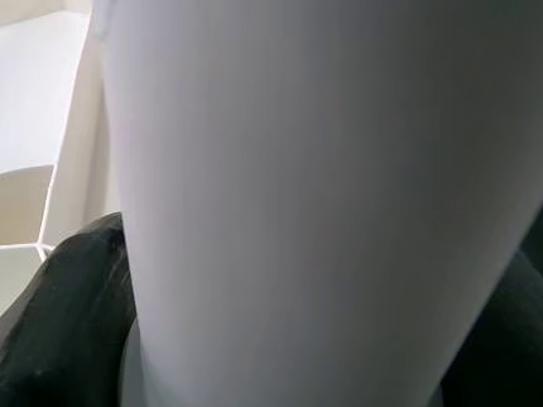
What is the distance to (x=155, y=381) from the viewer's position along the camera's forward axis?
2.40 inches

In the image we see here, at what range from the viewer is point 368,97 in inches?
1.77

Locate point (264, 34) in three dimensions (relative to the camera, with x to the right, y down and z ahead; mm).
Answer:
(-1, -14, 43)

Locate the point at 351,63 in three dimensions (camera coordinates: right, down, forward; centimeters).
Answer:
(0.7, -1.2, 4.3)

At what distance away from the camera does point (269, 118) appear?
46 mm

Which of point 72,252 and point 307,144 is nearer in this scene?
point 307,144

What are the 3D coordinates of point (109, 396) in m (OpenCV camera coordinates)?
(-0.020, 0.024, 0.063)

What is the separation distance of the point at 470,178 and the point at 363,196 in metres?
0.011

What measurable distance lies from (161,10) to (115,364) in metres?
0.045

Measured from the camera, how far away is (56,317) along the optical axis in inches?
2.34

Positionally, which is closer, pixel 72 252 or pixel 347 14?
pixel 347 14

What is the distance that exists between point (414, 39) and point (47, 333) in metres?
0.050

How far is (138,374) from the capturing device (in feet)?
0.213

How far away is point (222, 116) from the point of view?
4.7 centimetres

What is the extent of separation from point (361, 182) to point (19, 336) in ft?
0.138

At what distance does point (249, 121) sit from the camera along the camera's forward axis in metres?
0.047

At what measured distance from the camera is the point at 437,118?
46mm

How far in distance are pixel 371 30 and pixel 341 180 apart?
1.4 cm

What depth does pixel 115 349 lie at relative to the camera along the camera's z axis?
6.6 centimetres

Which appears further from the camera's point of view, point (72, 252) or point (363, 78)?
point (72, 252)
